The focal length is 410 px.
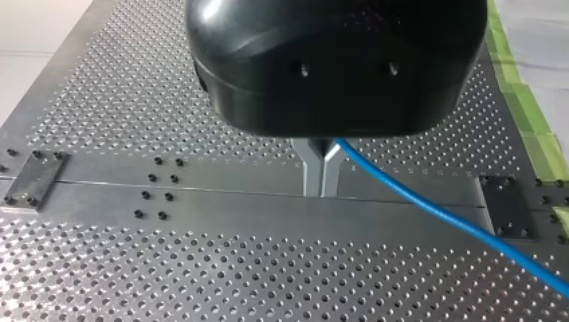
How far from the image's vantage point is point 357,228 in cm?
51.2

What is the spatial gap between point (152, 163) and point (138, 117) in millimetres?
102

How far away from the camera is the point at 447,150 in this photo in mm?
600

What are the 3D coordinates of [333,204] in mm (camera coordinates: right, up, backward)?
(58, -40, -535)

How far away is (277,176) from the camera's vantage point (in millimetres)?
564

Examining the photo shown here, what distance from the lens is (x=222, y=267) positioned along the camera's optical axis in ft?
1.558

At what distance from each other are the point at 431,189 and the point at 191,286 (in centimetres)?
33.3

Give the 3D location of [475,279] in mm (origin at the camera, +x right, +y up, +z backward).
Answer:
(214, -122, -470)

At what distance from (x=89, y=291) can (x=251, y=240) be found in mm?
188

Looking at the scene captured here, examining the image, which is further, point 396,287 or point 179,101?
point 179,101

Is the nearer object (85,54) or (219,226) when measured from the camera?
(219,226)

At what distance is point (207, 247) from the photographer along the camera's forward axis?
0.492 m

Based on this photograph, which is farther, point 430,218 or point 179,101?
point 179,101

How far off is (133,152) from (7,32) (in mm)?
880

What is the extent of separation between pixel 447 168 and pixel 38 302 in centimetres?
53.6

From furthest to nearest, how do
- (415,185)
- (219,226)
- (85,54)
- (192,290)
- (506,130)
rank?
(85,54) > (506,130) > (415,185) > (219,226) > (192,290)

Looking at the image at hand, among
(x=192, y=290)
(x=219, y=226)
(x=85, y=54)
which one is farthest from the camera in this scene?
(x=85, y=54)

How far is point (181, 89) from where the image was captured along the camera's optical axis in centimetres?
68.1

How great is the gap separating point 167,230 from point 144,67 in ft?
1.133

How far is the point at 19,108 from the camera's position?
644mm

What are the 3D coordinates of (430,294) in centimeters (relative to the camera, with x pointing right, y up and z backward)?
(15.8, -13.5, -45.9)

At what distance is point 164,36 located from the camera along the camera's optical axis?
2.550 ft

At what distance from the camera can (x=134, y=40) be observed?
2.516ft
